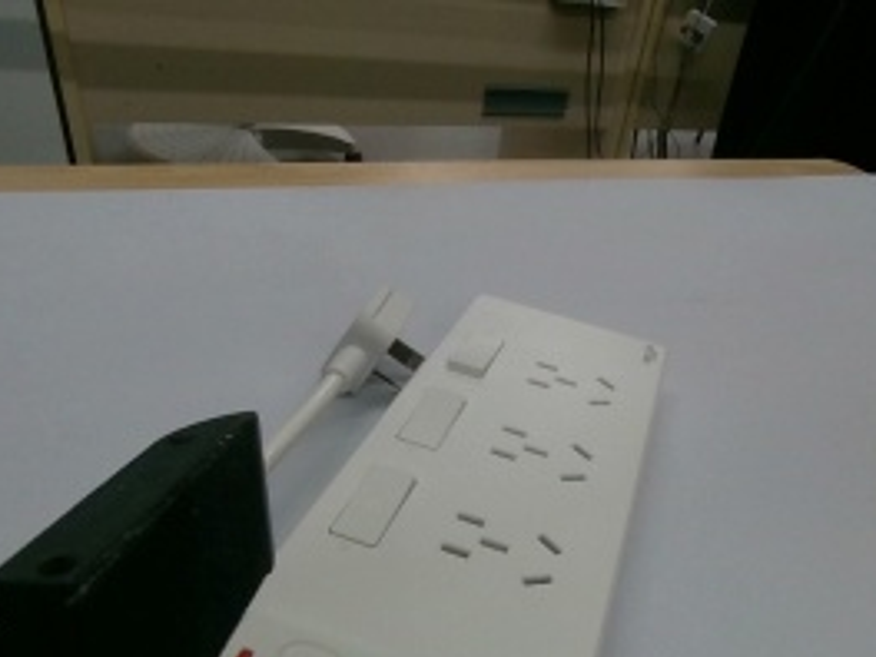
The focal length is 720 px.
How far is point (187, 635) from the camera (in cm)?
7.6
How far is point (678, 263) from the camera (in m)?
0.43
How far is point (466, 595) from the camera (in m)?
0.18
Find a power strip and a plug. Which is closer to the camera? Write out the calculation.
Power strip: at (469, 532), depth ≈ 19.9 cm
Plug: at (369, 346), depth ≈ 26.3 cm
Depths: 19.9 < 26.3
Answer: power strip
